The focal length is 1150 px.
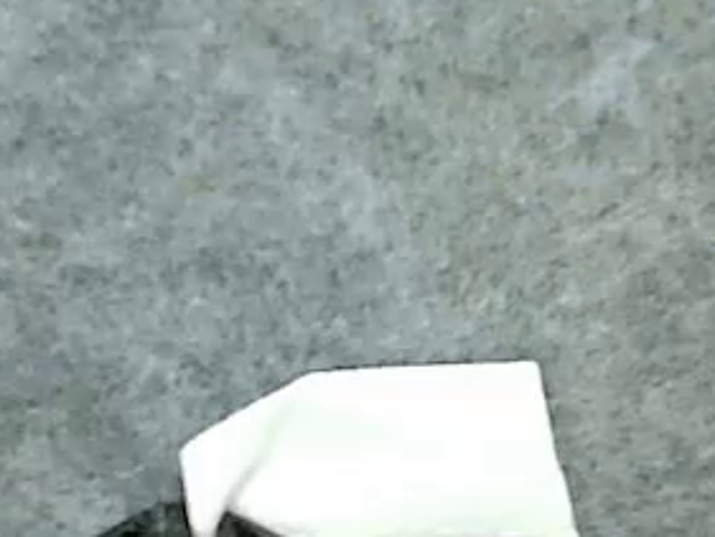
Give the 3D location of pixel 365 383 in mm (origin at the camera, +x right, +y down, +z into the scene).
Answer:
(1, 12, 123)

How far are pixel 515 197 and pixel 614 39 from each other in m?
0.019

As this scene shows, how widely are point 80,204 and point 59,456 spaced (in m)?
0.027

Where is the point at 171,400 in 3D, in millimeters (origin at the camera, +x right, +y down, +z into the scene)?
(-20, 14, 121)

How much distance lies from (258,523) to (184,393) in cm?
1.6

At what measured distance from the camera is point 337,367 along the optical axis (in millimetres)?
124

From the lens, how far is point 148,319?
0.120 meters

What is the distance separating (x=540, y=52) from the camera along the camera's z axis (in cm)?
12.5

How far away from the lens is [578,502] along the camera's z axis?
0.423 feet

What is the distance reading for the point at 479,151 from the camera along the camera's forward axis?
0.408 feet

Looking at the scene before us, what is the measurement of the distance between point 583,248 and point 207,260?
0.132ft

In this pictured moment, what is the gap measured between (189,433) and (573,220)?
4.7 cm

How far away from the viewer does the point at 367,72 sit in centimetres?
12.2

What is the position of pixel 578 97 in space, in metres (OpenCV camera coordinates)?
(0.023, -0.018, 0.126)

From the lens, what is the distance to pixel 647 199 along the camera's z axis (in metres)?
0.128

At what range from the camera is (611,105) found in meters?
0.126

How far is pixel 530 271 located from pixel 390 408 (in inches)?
0.83

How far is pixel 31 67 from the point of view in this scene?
116mm
